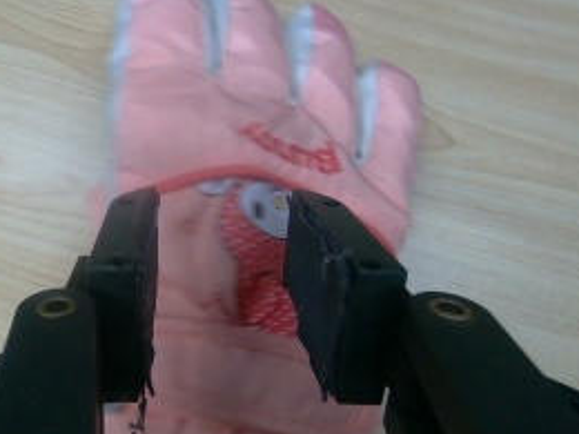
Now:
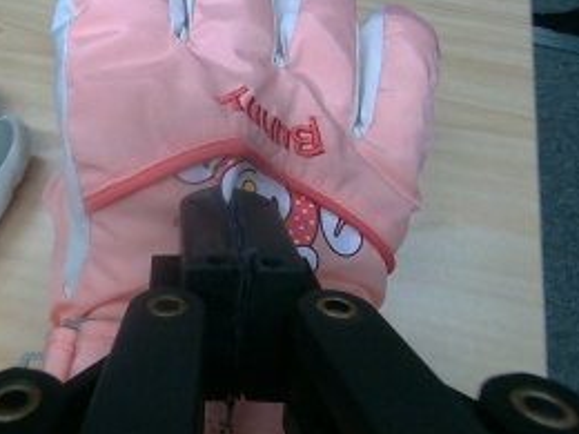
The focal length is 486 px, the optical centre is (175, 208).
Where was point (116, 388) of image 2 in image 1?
on the gripper
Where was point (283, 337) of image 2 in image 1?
on the gripper
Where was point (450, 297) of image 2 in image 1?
hidden
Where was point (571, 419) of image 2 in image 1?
on the gripper
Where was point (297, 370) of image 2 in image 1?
on the gripper
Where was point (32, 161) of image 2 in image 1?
out of view
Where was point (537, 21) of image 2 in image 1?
out of view
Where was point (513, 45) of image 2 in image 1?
out of view
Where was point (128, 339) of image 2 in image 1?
on the gripper
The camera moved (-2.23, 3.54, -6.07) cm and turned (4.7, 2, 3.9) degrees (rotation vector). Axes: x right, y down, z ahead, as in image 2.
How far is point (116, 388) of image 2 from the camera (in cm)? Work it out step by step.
Match in image 1: it moves with the camera, so can't triangulate
Estimated depth ≈ 5.6 cm
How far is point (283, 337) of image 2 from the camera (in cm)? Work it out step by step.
Match in image 1: it moves with the camera, so can't triangulate
Estimated depth ≈ 8.0 cm
